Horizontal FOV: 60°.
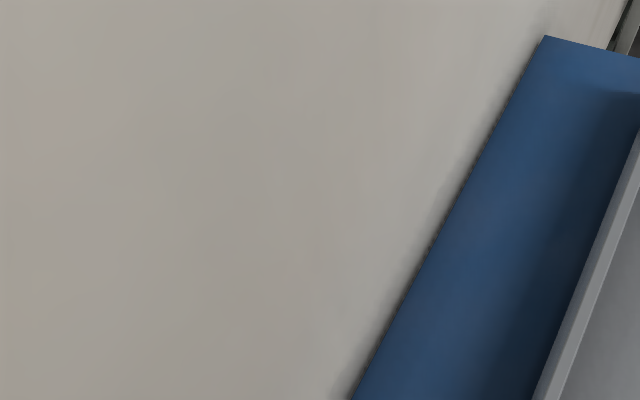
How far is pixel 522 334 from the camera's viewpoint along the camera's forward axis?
0.257 metres

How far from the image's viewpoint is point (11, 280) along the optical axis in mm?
67

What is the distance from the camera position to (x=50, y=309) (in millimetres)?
74

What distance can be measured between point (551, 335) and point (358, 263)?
0.397 feet

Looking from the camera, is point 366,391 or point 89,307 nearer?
point 89,307

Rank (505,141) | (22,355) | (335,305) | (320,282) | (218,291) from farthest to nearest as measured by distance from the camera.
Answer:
(505,141) > (335,305) > (320,282) > (218,291) > (22,355)

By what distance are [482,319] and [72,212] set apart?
229 millimetres

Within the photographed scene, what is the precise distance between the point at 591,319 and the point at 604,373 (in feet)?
0.079

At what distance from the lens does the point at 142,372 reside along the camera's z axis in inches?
3.91

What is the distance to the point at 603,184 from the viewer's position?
0.949ft

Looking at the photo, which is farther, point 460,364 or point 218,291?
point 460,364

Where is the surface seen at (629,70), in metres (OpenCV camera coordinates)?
(0.182, -0.076, 0.324)

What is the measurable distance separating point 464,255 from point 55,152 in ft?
0.798

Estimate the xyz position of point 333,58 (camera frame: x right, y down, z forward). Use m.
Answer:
(0.003, -0.030, 0.117)

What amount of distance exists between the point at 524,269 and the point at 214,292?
204mm

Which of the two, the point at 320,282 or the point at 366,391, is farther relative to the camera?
the point at 366,391

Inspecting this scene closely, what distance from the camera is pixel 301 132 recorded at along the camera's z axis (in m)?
0.118

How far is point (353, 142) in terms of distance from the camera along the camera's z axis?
5.71 inches

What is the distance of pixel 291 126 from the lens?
0.113 meters

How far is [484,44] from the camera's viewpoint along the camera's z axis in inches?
9.04

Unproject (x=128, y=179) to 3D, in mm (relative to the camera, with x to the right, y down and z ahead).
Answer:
(-27, -3, 78)

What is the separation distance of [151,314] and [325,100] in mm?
58

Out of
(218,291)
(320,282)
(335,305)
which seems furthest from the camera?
(335,305)
